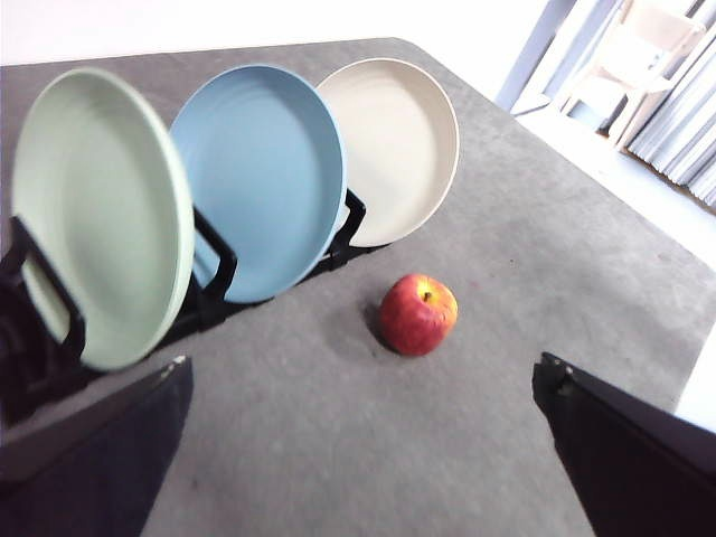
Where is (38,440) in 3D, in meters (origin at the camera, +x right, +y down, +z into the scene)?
(-0.057, 0.030, 0.088)

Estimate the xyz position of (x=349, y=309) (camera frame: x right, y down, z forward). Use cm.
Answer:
(-1.7, 4.1, 51.9)

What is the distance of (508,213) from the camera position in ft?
2.44

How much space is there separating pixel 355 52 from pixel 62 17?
1.642 ft

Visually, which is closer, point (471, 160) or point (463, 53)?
point (471, 160)

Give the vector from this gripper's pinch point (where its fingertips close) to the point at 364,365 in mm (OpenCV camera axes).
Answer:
(-2, 64, 345)

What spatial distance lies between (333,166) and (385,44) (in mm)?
723

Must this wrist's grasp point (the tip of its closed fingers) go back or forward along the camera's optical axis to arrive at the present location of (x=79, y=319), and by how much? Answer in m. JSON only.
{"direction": "forward", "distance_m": 0.213}

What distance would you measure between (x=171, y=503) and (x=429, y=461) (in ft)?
0.67

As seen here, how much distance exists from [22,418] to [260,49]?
0.67 metres

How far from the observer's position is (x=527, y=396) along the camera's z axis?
51.9 cm

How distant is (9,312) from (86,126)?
6.03 inches

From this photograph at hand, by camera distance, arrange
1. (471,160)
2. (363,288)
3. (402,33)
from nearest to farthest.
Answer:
1. (363,288)
2. (471,160)
3. (402,33)

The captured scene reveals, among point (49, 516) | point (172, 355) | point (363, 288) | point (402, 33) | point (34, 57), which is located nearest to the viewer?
point (49, 516)

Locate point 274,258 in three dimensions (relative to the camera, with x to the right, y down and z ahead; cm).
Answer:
(-8.0, -0.9, 44.2)

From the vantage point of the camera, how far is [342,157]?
0.40 m

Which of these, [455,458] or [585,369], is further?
[585,369]

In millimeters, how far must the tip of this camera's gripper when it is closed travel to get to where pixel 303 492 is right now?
291

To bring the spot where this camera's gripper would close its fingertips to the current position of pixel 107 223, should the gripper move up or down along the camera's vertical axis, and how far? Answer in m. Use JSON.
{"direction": "up", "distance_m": 0.061}

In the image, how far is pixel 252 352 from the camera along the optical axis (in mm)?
450

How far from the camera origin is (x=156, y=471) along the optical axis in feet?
0.37

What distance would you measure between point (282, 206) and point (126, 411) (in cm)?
35.8

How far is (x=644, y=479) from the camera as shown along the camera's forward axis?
0.301 ft

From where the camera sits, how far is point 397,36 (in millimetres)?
1084

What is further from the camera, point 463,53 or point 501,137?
point 463,53

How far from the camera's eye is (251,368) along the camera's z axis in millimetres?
439

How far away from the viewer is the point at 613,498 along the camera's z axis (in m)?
0.10
